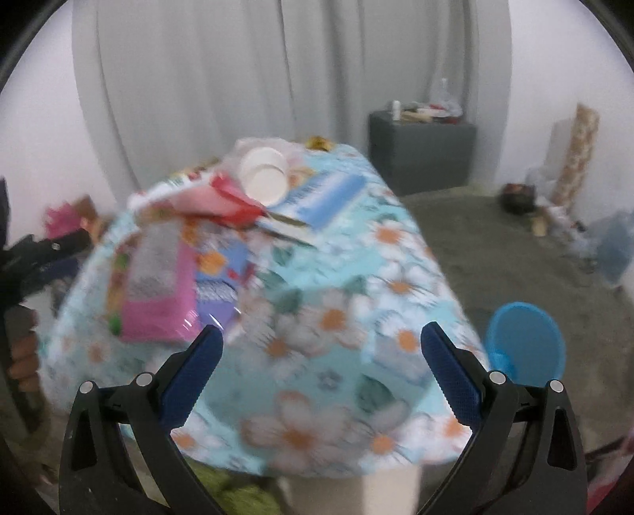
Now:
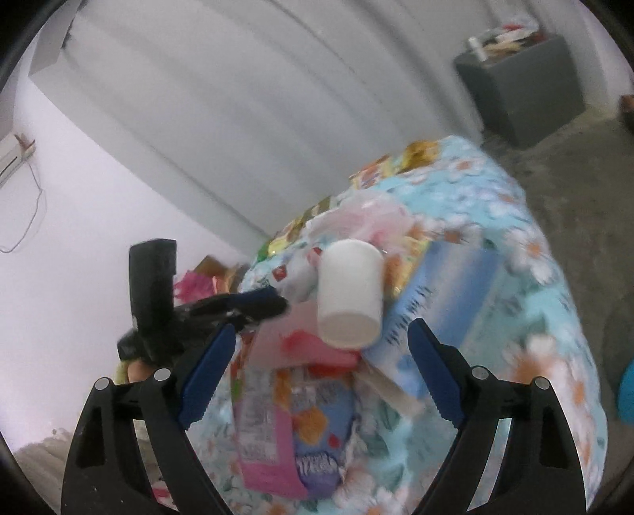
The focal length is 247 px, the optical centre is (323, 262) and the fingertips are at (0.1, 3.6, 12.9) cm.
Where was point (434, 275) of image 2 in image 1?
[323, 180]
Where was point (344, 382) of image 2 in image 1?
[240, 239]
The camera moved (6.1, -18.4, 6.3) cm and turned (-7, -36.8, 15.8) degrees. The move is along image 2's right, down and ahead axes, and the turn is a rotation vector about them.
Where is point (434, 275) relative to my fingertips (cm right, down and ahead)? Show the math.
Match in image 1: (323, 180)
Lens distortion: small
With the camera's turn undone = (323, 180) rotated by (7, 36.8, -15.8) degrees = (473, 100)
Disparity in y = 100 − 275 = -175 px
Pixels from centre = 100 − 262 = -162 px
Depth = (focal length × move down − pixels from centre × move ahead) ÷ disparity = (247 × (-18.4) − (-162) × 6.3) ÷ (-175) = (-4544.8 − (-1020.6)) ÷ (-175) = -3524.2 ÷ (-175) = 20.1 cm
Right of the camera ≈ 9.7 cm
Down from the camera ≈ 1.1 cm
From the fingertips = (right, down, depth) − fingertips = (9.7, 1.1, 20.1) − (0.1, 3.6, 12.9) = (9.6, -2.5, 7.2) cm
Between the fingers? no
